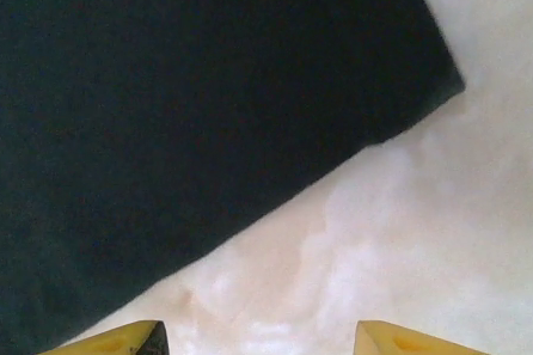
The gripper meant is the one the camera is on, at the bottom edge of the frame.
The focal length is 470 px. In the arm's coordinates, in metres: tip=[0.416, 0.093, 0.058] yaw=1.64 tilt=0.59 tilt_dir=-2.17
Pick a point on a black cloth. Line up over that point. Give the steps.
Black cloth: pixel (126, 62)
Spot straight below the gripper: (335, 275)
Error right in the image ~ -0.072 m
Error up in the image ~ 0.063 m
Image right, in the arm's axes = (cos(yaw), sin(yaw)) = (cos(1.64), sin(1.64)) = (-0.069, 0.998)
Image up, in the arm's axes = (-sin(yaw), cos(yaw)) = (-0.998, -0.069)
Move = error right * image right + error up * image up = -0.072 * (-0.069, 0.998) + 0.063 * (-0.998, -0.069) = (-0.058, -0.076) m
Goal = tip + move = (0.416, 0.093) + (-0.058, -0.076) = (0.358, 0.017) m
Length of the move = sqrt((-0.058)**2 + (-0.076)**2) = 0.096 m
Lined up before the move (within 0.02 m)? 0.096 >= 0.02, so no
